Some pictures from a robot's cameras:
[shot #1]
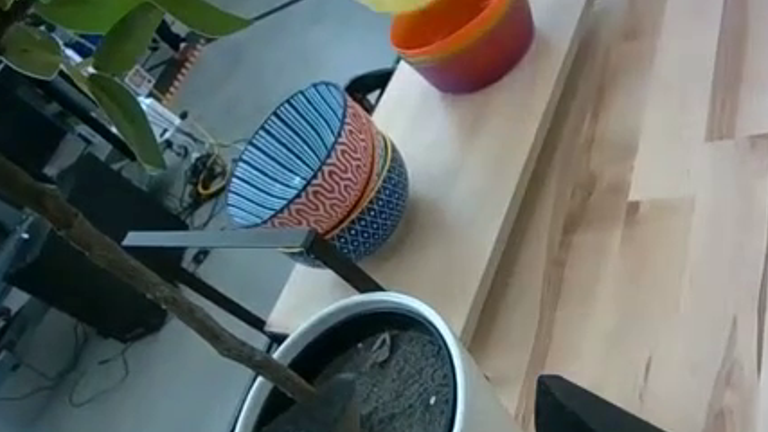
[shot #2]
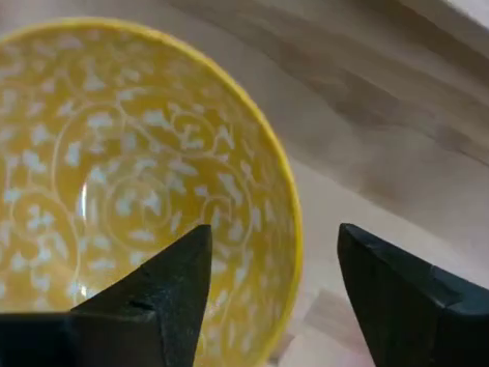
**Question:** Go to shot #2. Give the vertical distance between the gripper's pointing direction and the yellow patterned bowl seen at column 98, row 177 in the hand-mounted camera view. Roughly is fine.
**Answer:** 8 mm up in the tool frame.

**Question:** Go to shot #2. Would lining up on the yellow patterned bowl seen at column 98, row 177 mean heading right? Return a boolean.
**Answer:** False

